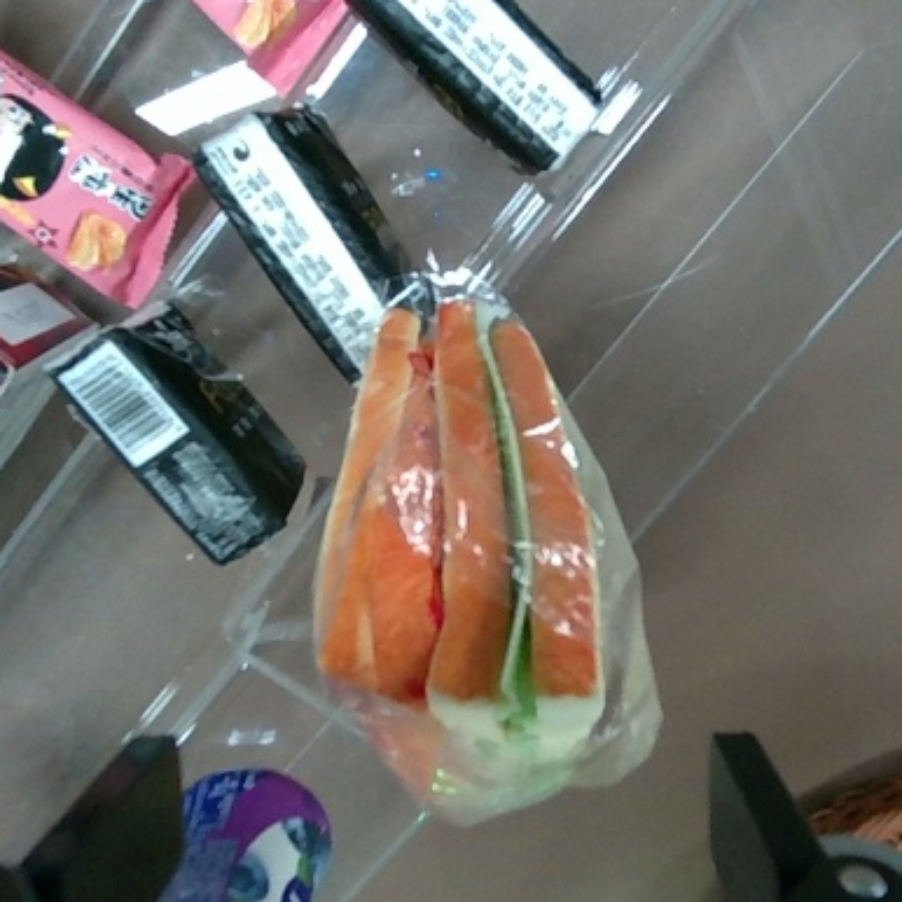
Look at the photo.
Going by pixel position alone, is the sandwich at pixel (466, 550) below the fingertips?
no
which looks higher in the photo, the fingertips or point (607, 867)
the fingertips
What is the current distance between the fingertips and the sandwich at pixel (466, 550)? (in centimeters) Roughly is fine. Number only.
3
